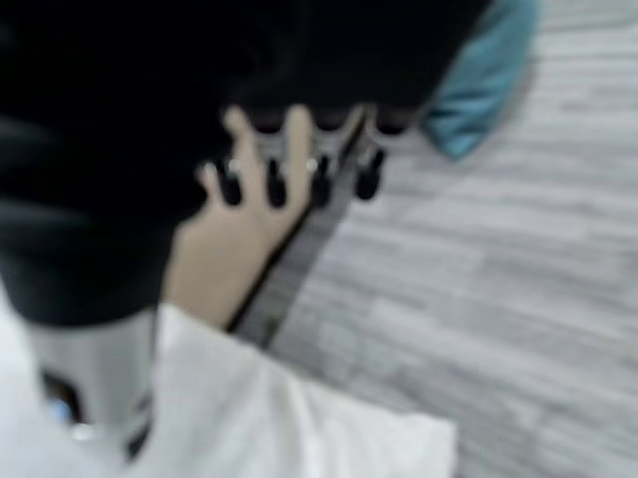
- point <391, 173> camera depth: 56.6 cm
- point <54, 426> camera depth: 13.9 cm
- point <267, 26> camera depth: 5.5 cm
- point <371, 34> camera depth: 6.7 cm
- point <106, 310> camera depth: 8.3 cm
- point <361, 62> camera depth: 7.3 cm
